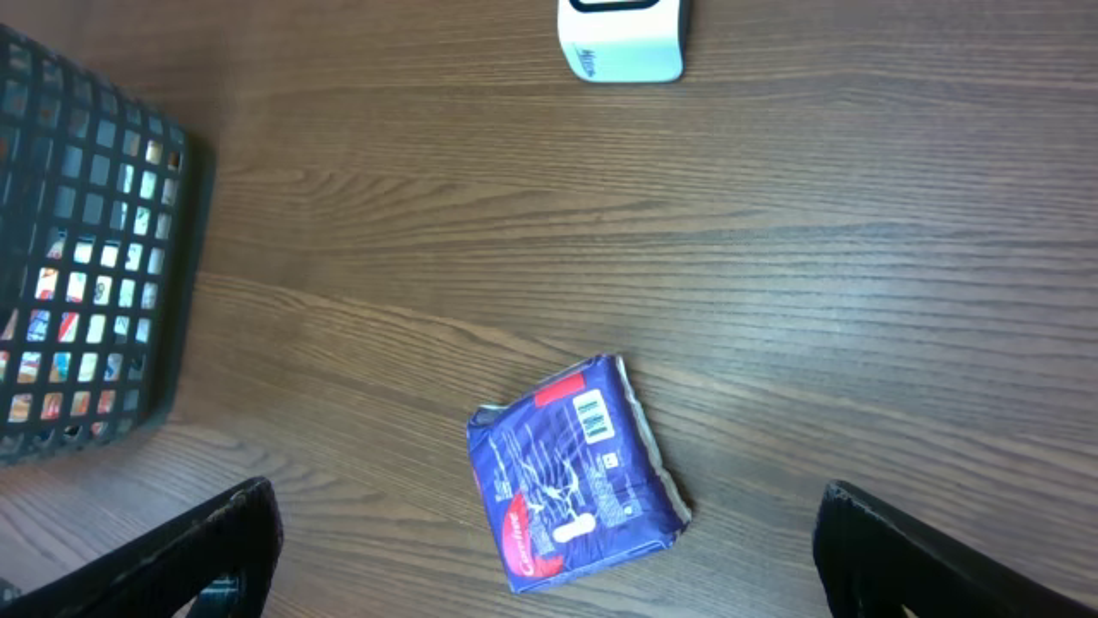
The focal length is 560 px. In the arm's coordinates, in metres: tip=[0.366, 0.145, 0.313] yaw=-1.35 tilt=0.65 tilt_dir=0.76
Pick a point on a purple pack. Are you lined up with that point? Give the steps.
Purple pack: pixel (585, 507)
Where the gripper would land if lowered vertically: (712, 407)
Error right in the picture ≈ -0.074 m
Error up in the picture ≈ -0.062 m
Picture right, in the arm's axes = (cos(yaw), sin(yaw)) = (cos(-1.35), sin(-1.35)) = (0.219, -0.976)
Picture up, in the arm's axes = (-sin(yaw), cos(yaw)) = (0.976, 0.219)
Move = error right × picture right + error up × picture up = -0.074 × (0.219, -0.976) + (-0.062) × (0.976, 0.219) = (-0.077, 0.059) m
New position = tip + move = (0.366, 0.145) + (-0.077, 0.059) = (0.289, 0.204) m
Distance to move = √((-0.077)² + 0.059²) = 0.097 m
Lined up (within 0.02 m)? 0.097 ≥ 0.02, so no
